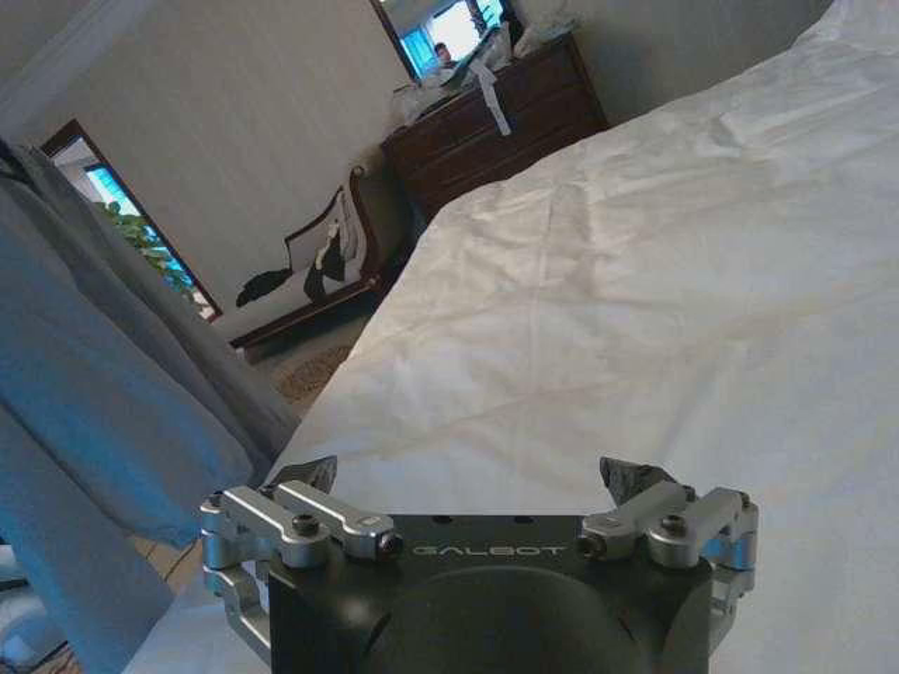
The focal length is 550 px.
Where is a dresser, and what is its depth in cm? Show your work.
Position in the image: (454, 150)
Opposite edges: (401, 176), (588, 80)
Size in pixels = √((588 - 401)² + (176 - 80)²) = 210 px
Actual size ≈ 114.3 cm
Distance from the camera = focal length · actual size / size in pixels = 550 · 114.3 / 210 = 299.4 cm
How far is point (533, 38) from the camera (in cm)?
280.2
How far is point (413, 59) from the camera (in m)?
3.32
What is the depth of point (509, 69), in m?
2.84
